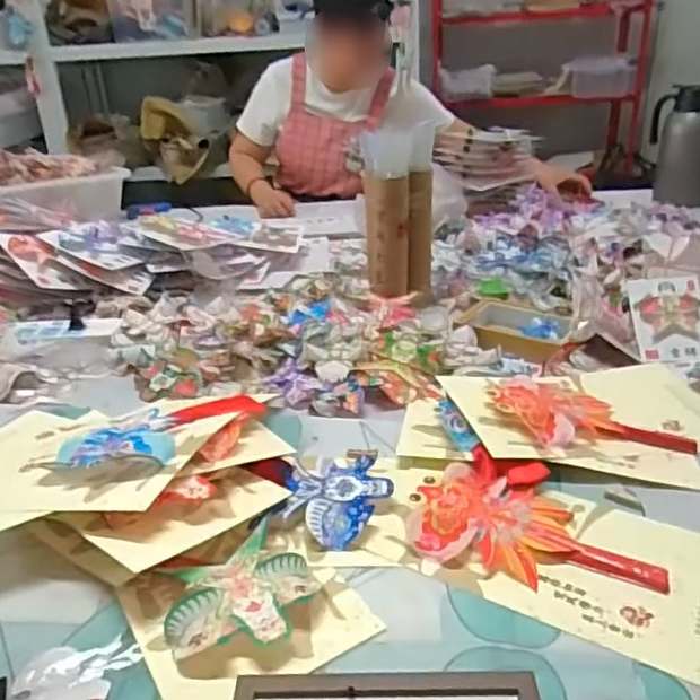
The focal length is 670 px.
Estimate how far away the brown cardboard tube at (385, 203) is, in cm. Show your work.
Endpoints: (385, 129), (385, 297)
True size ≈ 27.4 cm
Size in the image = 297 − 129 = 168 px
Depth = focal length × true size / size in the image = 670 × 27.4 / 168 = 109.3 cm
